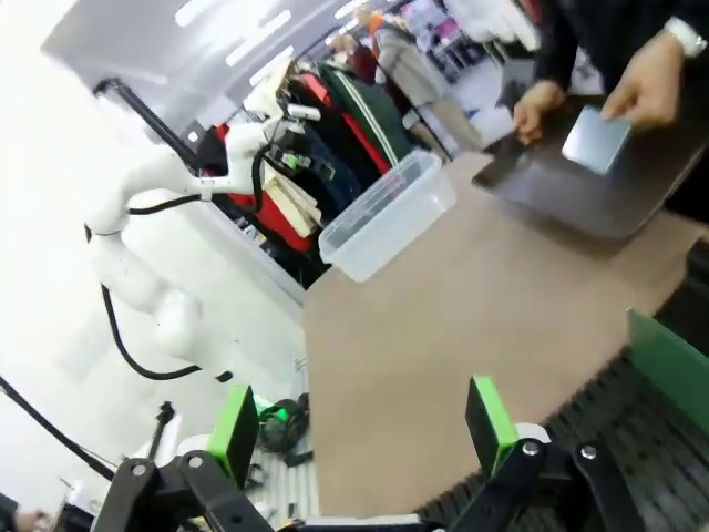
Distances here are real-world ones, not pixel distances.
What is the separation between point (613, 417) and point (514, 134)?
0.538 metres

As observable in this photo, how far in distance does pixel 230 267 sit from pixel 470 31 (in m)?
1.934

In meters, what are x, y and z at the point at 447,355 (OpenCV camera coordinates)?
(0.120, 0.103, 0.509)

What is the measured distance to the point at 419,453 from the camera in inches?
16.34

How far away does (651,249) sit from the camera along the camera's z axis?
1.199ft

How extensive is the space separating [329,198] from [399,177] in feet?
3.770

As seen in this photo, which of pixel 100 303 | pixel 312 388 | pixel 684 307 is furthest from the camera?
pixel 100 303

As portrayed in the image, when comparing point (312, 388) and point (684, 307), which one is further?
point (312, 388)

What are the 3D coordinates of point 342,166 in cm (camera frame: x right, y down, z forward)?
(-6.0, -53.6, 191.4)

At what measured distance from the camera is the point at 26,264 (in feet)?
5.772

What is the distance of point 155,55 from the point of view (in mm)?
2785

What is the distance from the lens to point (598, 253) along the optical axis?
429 millimetres

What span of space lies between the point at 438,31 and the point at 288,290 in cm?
689.1

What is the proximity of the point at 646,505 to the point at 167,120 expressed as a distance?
5.647 meters

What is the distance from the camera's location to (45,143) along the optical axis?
1.569 m

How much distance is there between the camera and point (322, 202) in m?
2.065

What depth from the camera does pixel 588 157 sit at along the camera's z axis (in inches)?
15.31

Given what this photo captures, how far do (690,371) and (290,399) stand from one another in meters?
0.886

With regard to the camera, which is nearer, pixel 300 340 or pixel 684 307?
pixel 684 307

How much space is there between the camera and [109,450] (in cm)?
226.3

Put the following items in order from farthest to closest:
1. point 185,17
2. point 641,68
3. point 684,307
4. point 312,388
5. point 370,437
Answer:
point 185,17, point 312,388, point 370,437, point 641,68, point 684,307

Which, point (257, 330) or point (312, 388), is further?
point (257, 330)

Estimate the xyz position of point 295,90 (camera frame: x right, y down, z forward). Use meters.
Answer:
(-0.295, -0.917, 1.819)
